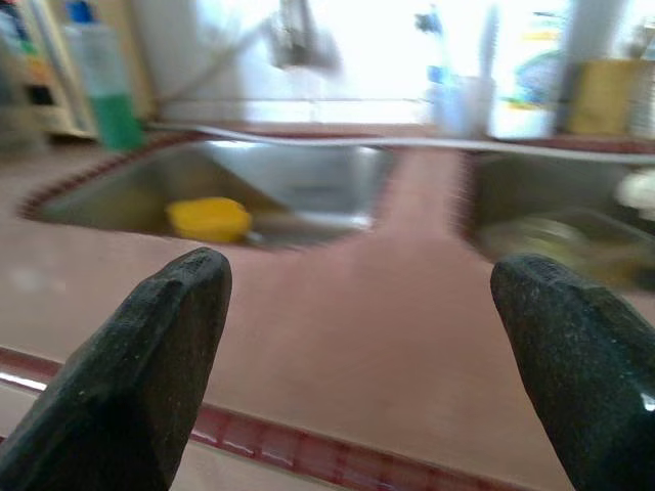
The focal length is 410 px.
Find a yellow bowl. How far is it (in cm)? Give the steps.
Pixel: (208, 219)
Edges: (169, 219), (251, 219)
Size in the image = 251 - 169 = 82 px
True size ≈ 13.6 cm
Distance = focal length * true size / size in the image = 410 * 13.6 / 82 = 68.0 cm
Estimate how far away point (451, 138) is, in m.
0.54
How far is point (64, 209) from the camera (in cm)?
50.3
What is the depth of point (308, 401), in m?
0.20
